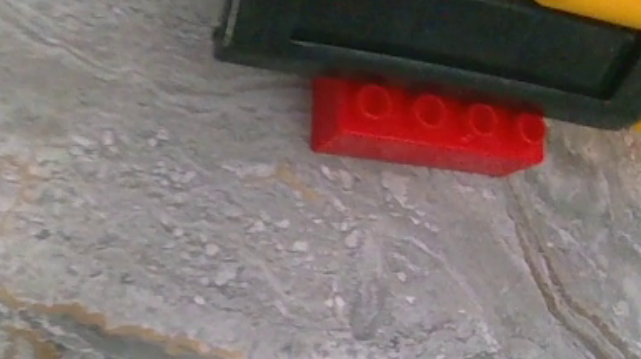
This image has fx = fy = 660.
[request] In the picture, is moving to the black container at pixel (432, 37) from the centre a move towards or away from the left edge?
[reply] away from
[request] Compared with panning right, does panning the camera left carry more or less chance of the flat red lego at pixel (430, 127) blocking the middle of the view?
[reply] less
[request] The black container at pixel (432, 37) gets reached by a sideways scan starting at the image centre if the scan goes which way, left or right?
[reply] right
